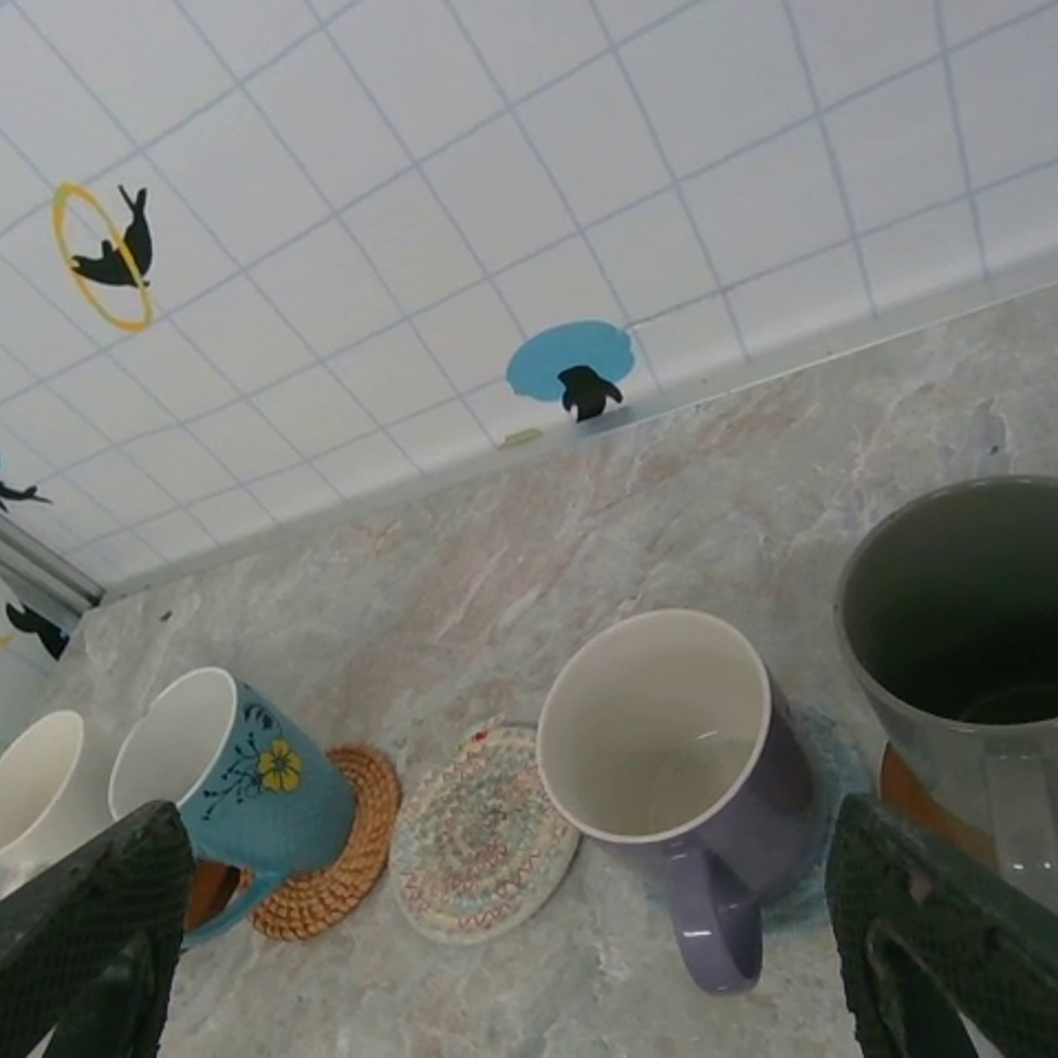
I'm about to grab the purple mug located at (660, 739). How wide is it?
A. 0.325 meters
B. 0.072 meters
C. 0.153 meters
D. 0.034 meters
B
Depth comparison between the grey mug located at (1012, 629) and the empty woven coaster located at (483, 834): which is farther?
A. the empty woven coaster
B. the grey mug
A
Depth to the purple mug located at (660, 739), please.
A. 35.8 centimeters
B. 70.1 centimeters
A
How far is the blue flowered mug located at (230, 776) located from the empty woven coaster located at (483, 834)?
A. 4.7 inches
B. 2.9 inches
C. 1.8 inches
A
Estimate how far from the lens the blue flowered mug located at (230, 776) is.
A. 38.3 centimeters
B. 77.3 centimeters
A
